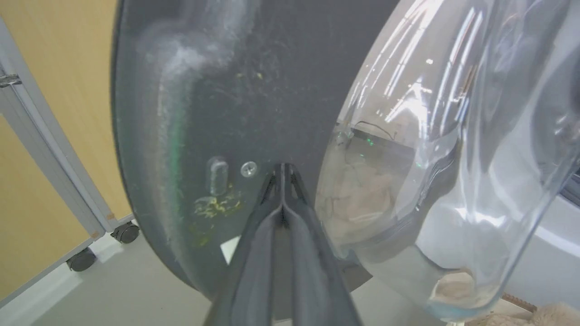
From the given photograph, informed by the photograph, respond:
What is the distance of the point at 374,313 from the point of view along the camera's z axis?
0.50 meters

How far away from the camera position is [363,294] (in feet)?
1.78

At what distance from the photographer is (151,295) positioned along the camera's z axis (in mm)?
571

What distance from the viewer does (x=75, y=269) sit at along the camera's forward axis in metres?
0.63

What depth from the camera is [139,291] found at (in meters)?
0.58

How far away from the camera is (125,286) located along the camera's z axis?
0.60m

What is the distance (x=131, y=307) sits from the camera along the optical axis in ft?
1.80

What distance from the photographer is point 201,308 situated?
1.751ft

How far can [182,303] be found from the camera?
1.802 feet

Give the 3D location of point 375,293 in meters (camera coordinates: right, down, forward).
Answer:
(0.222, 0.342, 0.542)
